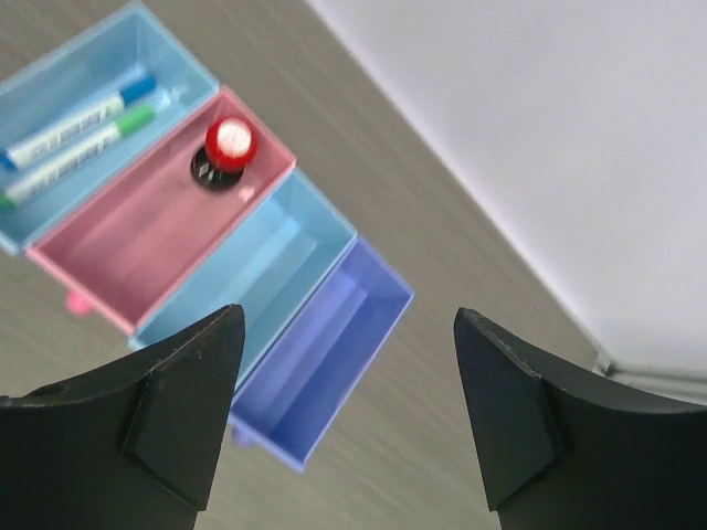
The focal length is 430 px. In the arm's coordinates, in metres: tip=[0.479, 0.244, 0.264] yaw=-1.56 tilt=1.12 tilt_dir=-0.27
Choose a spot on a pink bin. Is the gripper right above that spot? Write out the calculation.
Pink bin: pixel (122, 254)
Going straight down, the gripper lands at: (207, 330)
Gap right in the image ≈ -0.067 m
Gap up in the image ≈ 0.055 m
Image right, in the arm's axes = (cos(yaw), sin(yaw)) = (cos(-1.56), sin(-1.56)) = (0.011, -1.000)
Image up, in the arm's axes = (-sin(yaw), cos(yaw)) = (1.000, 0.011)
Move = gap right * image right + gap up * image up = -0.067 * (0.011, -1.000) + 0.055 * (1.000, 0.011) = (0.054, 0.068) m
Target = tip + move = (0.479, 0.244) + (0.054, 0.068) = (0.533, 0.312) m
Length of the move = sqrt(0.054^2 + 0.068^2) = 0.087 m
Lined up (within 0.02 m)? 0.087 >= 0.02, so no
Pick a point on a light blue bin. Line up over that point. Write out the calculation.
Light blue bin: pixel (128, 46)
Going straight down, the gripper lands at: (207, 330)
Gap right in the image ≈ -0.078 m
Gap up in the image ≈ 0.203 m
Image right, in the arm's axes = (cos(yaw), sin(yaw)) = (cos(-1.56), sin(-1.56)) = (0.011, -1.000)
Image up, in the arm's axes = (-sin(yaw), cos(yaw)) = (1.000, 0.011)
Move = gap right * image right + gap up * image up = -0.078 * (0.011, -1.000) + 0.203 * (1.000, 0.011) = (0.202, 0.080) m
Target = tip + move = (0.479, 0.244) + (0.202, 0.080) = (0.681, 0.324) m
Length of the move = sqrt(0.202^2 + 0.080^2) = 0.217 m
Already lined up (within 0.02 m)? 0.217 >= 0.02, so no
